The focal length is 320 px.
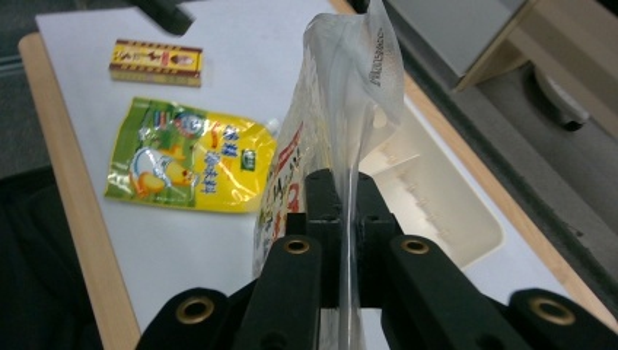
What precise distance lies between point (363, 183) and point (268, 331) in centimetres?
6.5

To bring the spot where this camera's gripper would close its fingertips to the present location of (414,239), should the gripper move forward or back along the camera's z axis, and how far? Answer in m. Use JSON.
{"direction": "back", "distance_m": 0.038}

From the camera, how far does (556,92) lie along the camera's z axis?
1535mm

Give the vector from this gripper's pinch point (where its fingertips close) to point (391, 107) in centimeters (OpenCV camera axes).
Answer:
(2.4, -3.5, 1.1)

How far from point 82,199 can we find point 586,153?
1.997 meters

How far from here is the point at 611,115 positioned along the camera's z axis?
3.614 feet

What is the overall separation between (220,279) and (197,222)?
0.073 meters

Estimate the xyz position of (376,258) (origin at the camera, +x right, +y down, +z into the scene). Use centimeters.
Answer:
(1.8, 2.1, 8.0)

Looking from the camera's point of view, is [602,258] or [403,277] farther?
[602,258]

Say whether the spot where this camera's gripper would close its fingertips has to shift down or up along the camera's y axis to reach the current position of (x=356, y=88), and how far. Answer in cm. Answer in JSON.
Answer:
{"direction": "up", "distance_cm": 4.4}

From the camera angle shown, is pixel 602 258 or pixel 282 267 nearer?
pixel 282 267

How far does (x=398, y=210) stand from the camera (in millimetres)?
439

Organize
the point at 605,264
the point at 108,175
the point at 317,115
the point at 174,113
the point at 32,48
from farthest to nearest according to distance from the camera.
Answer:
the point at 605,264, the point at 32,48, the point at 174,113, the point at 108,175, the point at 317,115

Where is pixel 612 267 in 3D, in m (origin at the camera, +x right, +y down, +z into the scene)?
(1.197, 0.360, 1.233)

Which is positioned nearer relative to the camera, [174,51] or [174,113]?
[174,113]

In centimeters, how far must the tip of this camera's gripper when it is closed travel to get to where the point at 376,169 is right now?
36.5

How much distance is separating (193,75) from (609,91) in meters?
1.367

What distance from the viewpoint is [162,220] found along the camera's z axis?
1.211ft

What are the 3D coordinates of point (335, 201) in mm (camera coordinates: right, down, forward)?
(8, 8, 92)

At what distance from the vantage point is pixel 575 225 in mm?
1297

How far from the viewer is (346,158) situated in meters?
0.112

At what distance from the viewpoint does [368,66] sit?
13.1cm

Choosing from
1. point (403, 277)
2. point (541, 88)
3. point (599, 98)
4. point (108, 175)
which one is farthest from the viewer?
point (541, 88)

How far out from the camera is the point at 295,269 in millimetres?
64

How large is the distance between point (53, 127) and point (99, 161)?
87 mm

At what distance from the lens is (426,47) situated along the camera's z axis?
5.176 feet

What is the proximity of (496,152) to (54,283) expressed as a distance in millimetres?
1563
